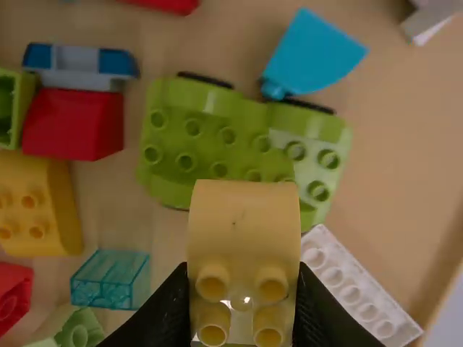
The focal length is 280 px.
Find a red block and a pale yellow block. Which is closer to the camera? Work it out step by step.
Red block: at (69, 124), depth ≈ 12.3 cm
Pale yellow block: at (243, 223), depth ≈ 8.3 cm
Compare the depths: 8.3 < 12.3
Closer to the camera: pale yellow block
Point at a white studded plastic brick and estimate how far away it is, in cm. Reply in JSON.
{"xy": [348, 281], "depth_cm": 16.1}
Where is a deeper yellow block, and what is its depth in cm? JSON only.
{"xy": [39, 220], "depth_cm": 14.3}
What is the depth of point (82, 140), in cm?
12.2
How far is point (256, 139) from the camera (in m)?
0.129
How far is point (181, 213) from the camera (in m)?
0.163
